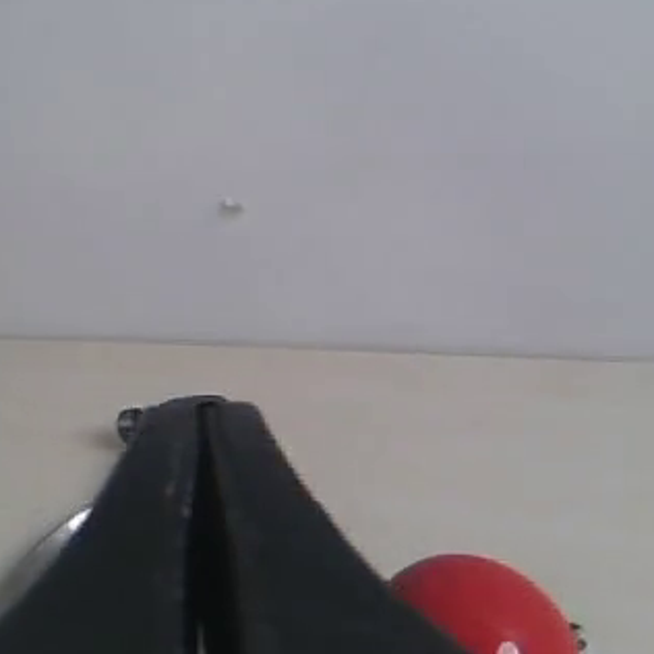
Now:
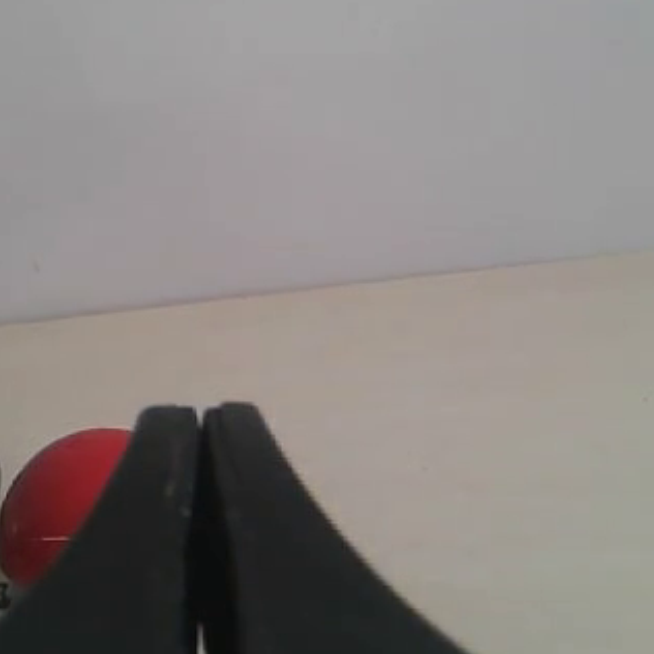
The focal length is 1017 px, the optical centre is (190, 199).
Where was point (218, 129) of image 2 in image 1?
[575, 181]
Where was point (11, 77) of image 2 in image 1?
[350, 112]
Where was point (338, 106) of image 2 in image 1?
out of view
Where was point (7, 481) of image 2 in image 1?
hidden
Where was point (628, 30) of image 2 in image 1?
out of view
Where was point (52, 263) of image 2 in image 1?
[375, 295]
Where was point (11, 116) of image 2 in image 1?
[346, 150]
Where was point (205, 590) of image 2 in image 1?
on the gripper
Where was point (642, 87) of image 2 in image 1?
out of view
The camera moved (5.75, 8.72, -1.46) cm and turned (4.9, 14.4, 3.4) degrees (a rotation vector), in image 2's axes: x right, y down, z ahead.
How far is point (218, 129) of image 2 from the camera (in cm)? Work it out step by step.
Same point in image 1: (575, 181)
Lens distortion: small
Corrected for the turn = (575, 181) rotated by (-4.9, -14.4, -3.4) degrees = (304, 253)
Shift in y = 253 - 129 = 124 px
Pixels from centre = 253 - 199 = 54 px
Depth = (focal length * move down - pixels from centre * move ahead) / shift = (1017 * 8.72 - 54 * (-1.46)) / 124 = (8868.24 - (-78.84)) / 124 = 8947.08 / 124 = 72.2 cm
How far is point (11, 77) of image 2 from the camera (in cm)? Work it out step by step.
Same point in image 1: (350, 112)
Lens distortion: small
Corrected for the turn = (350, 112) rotated by (-4.9, -14.4, -3.4) degrees = (90, 198)
Shift in y = 198 - 77 = 121 px
Pixels from centre = 198 - 199 = -1 px
Depth = (focal length * move down - pixels from centre * move ahead) / shift = (1017 * 8.72 - (-1) * (-1.46)) / 121 = (8868.24 - 1.46) / 121 = 8866.78 / 121 = 73.3 cm
